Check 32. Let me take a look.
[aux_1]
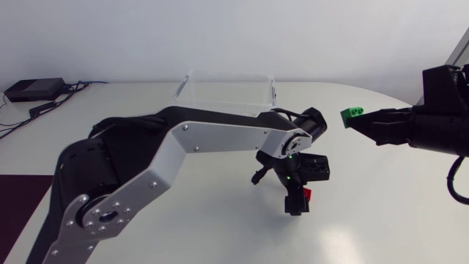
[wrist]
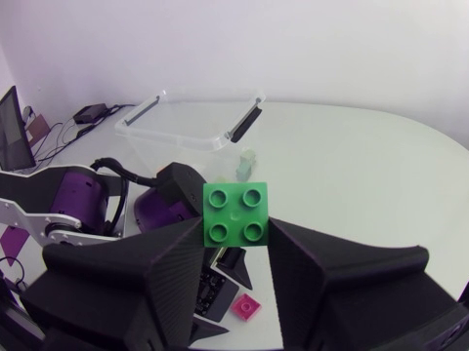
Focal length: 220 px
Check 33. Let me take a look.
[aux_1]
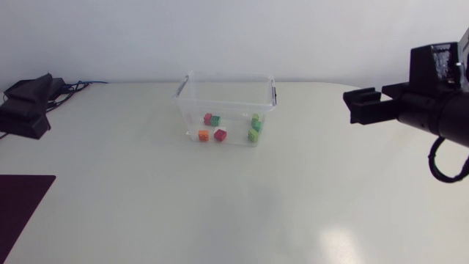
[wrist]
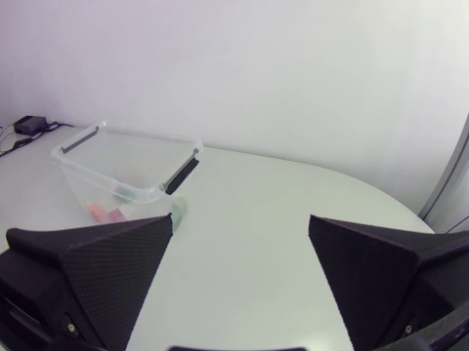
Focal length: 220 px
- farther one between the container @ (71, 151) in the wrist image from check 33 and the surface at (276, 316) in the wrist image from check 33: The container @ (71, 151) in the wrist image from check 33
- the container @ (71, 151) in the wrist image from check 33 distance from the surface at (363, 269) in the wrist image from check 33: 52.5 centimetres
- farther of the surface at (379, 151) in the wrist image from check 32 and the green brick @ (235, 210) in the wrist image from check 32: The surface at (379, 151) in the wrist image from check 32
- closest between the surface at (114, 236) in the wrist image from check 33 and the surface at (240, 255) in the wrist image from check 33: The surface at (114, 236) in the wrist image from check 33
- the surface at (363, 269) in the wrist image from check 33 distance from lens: 6.5 centimetres
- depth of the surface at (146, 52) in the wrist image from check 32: 75.6 centimetres
